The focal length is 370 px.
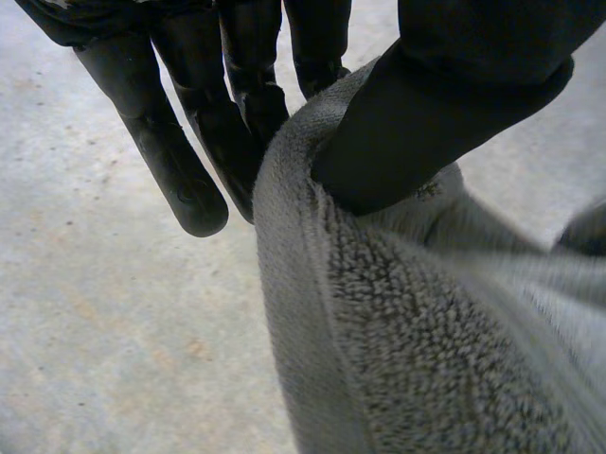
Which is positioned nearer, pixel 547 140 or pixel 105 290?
pixel 105 290

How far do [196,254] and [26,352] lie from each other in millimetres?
324

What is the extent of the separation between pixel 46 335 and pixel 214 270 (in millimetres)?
304

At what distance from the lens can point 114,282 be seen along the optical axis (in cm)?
67.9

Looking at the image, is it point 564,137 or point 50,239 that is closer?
point 50,239

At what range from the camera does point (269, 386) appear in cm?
67.6

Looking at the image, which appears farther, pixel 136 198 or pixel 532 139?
pixel 532 139

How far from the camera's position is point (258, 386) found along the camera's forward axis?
67.3 centimetres

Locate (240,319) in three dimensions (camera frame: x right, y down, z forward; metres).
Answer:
(-0.118, 0.168, 0.699)

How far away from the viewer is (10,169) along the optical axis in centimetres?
70.1

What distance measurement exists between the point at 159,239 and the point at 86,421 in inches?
12.96

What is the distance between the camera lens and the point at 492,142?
89.3 centimetres

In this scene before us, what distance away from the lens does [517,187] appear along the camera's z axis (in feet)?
2.864

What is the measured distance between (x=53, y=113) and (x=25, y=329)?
0.423 m

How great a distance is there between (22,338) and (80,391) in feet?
0.446

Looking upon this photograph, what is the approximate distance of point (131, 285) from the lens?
68.3cm

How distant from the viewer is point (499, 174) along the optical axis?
0.874 meters

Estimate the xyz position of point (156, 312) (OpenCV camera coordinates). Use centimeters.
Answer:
(-26.9, 15.1, 67.8)

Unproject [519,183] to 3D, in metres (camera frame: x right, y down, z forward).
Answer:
(0.511, -0.110, 0.876)

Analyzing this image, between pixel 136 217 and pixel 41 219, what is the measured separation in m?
0.169

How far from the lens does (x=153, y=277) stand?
2.274 feet
